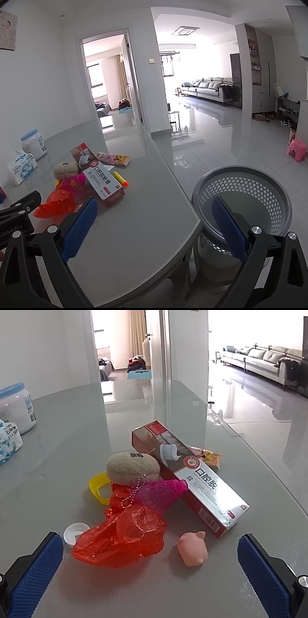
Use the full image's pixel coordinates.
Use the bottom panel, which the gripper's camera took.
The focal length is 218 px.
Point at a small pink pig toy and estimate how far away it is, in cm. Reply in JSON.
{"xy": [192, 548], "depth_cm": 24.1}
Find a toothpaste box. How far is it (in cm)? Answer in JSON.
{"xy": [189, 477], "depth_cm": 29.8}
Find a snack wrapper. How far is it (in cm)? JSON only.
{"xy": [210, 457], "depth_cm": 41.4}
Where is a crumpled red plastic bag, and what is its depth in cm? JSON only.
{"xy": [120, 541], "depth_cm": 20.4}
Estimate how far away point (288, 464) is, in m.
1.655
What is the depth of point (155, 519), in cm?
23.6
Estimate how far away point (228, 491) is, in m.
0.285
